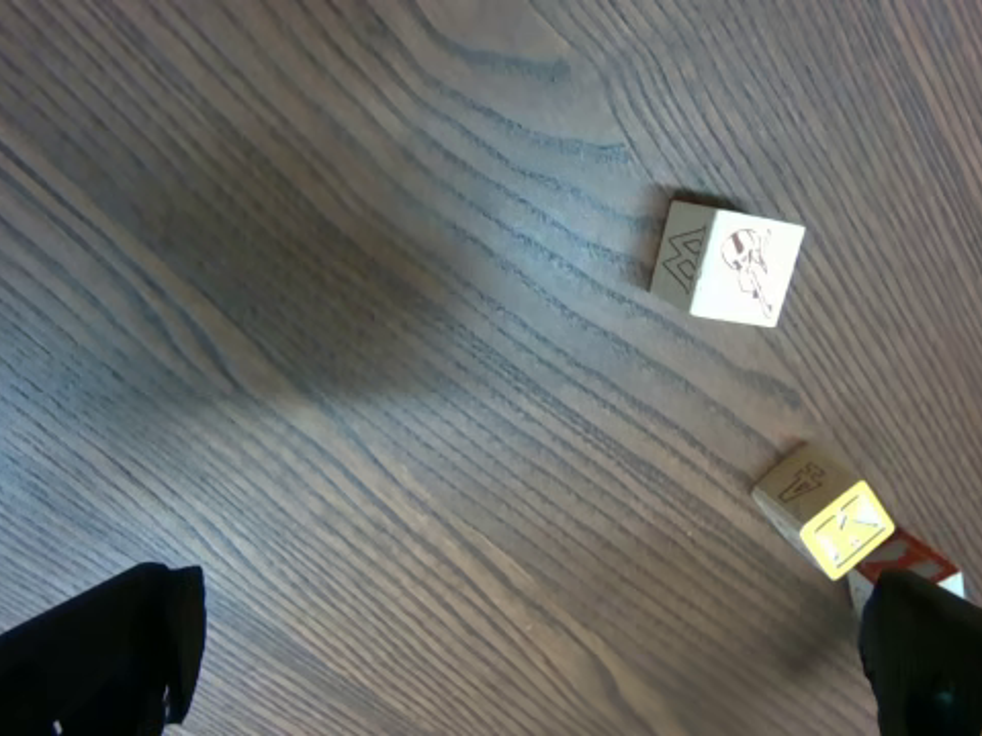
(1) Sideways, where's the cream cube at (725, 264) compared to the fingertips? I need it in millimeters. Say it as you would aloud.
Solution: right sixty-three millimetres
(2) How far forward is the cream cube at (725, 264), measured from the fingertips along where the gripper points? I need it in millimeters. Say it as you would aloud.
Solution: one hundred thirteen millimetres
